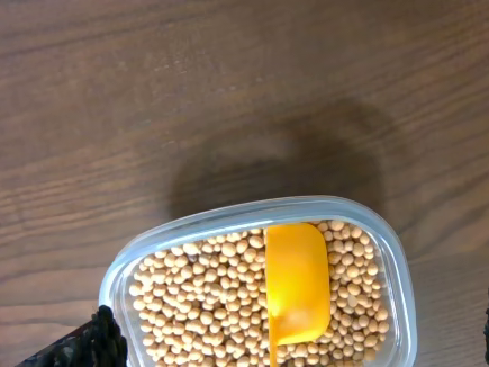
Question: How far apart sideways are the gripper tips and the beans seen at x=199, y=310, and in what direction? A rough figure will do.
Answer: Something like 52 mm to the left.

Question: Would the hand remain short of the beans seen at x=199, y=310 following a 200 mm forward move along its axis? Yes or no?
Answer: No

